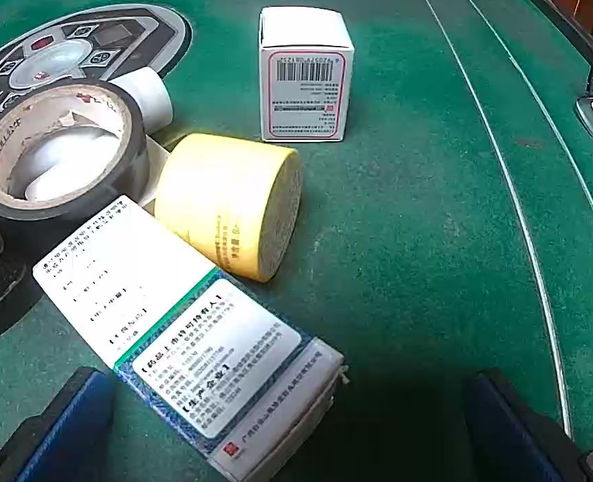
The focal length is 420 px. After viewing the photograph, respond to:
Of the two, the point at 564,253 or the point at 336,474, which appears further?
the point at 564,253

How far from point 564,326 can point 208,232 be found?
12.1 centimetres

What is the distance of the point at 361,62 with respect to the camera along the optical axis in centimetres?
21.9

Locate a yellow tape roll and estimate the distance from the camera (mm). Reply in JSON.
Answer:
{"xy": [231, 205], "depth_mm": 108}

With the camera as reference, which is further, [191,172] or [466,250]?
[466,250]

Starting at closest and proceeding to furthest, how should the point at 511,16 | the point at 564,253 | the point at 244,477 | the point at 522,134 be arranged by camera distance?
the point at 244,477 < the point at 564,253 < the point at 522,134 < the point at 511,16

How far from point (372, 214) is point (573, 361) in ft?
0.293

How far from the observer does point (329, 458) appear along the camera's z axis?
0.329 ft

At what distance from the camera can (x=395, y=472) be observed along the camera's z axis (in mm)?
97

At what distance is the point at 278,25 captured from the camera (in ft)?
0.474

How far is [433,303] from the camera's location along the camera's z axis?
129mm

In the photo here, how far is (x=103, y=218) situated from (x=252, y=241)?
41 mm

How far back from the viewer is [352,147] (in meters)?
0.173

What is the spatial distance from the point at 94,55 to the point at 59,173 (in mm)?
143

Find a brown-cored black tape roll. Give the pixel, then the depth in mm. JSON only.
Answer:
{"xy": [59, 150], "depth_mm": 132}

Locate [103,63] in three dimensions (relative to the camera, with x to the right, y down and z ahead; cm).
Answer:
(-11.5, -10.7, 21.9)

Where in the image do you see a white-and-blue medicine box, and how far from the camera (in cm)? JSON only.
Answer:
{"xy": [210, 349], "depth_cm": 8.3}

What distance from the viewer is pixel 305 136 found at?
17.0 cm

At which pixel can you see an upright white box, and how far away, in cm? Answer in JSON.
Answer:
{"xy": [306, 75], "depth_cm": 14.6}

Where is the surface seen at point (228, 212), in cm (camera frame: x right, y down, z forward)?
(-1.7, -0.7, 10.7)

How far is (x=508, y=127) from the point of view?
0.188 meters
